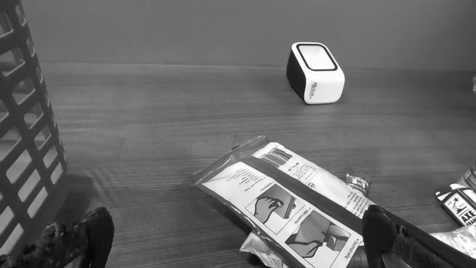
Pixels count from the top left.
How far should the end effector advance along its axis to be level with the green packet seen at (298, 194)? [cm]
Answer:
about 13.0 cm
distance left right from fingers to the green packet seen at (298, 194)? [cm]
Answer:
right by 6.3 cm
